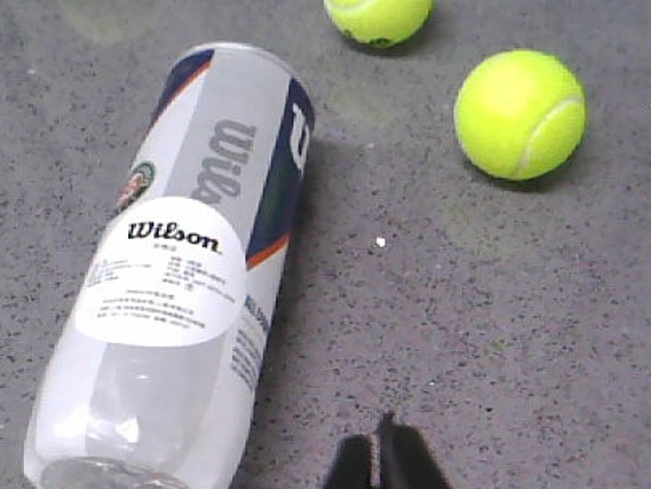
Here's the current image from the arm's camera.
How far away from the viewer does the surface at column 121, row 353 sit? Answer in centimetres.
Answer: 27.0 cm or so.
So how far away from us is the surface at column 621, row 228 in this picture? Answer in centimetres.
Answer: 40.8 cm or so.
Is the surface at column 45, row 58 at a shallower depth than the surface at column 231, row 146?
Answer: Nope.
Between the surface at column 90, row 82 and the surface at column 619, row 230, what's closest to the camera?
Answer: That would be the surface at column 619, row 230.
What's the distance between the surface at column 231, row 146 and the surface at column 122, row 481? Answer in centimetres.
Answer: I'd say 14.2 cm.
